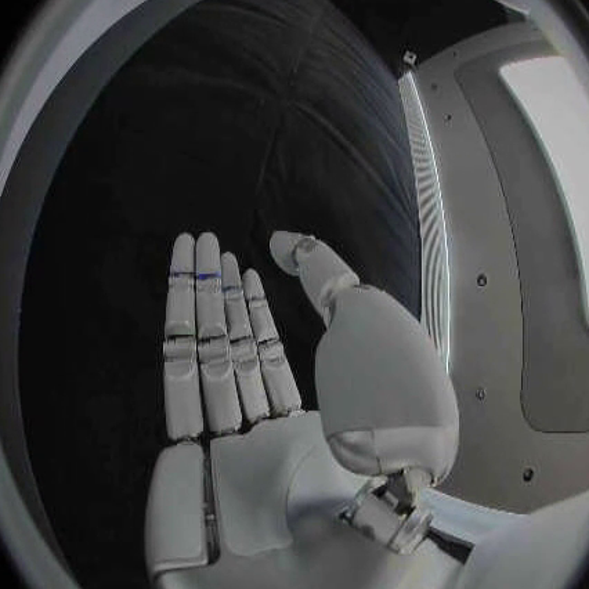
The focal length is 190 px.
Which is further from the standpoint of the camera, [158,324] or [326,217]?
[326,217]

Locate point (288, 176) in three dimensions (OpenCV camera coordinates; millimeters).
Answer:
(-26, -355, 657)

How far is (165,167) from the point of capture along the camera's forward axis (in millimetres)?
440

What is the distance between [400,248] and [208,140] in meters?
1.076

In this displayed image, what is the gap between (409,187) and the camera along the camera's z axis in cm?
120.7

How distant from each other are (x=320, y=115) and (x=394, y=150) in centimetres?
75.2

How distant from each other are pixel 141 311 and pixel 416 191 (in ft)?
5.905

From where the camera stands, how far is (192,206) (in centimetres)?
48.5

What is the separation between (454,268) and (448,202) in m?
0.475

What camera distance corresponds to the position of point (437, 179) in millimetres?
1298

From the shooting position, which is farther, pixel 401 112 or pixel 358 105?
pixel 401 112

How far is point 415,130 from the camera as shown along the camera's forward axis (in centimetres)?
135.3

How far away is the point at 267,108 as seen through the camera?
0.627 meters

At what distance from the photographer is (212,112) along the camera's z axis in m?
0.515

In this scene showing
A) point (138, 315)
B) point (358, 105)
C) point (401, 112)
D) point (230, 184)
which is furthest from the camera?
point (401, 112)

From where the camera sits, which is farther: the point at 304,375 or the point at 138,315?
the point at 304,375

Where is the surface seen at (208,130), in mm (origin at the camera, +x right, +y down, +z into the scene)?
(-292, -442, 509)

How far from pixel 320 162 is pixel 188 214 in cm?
56.4

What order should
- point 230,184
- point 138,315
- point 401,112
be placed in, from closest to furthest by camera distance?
point 138,315 → point 230,184 → point 401,112

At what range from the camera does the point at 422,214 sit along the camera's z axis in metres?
1.205

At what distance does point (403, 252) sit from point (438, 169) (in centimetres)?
100.7

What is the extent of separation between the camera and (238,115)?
0.565m

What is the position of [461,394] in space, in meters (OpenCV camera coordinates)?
(1.295, 0.612, 1.021)
